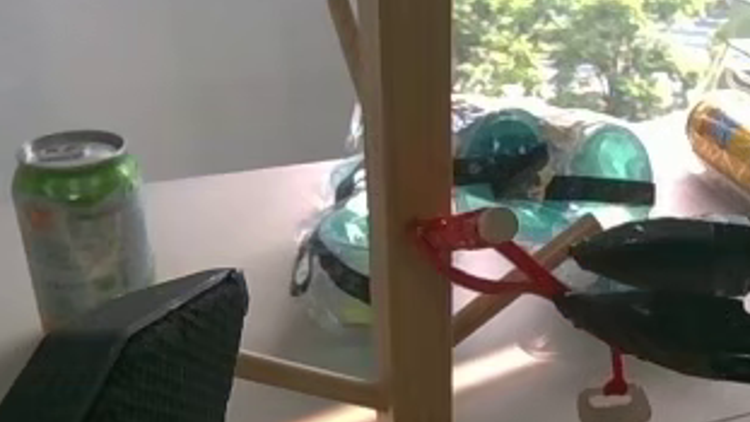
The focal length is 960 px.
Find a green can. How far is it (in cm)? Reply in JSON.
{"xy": [80, 230], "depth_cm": 47.0}
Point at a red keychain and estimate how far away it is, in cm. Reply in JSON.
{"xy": [519, 266], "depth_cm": 26.2}
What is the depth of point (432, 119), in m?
0.252
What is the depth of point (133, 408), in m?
0.073
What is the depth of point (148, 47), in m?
0.768
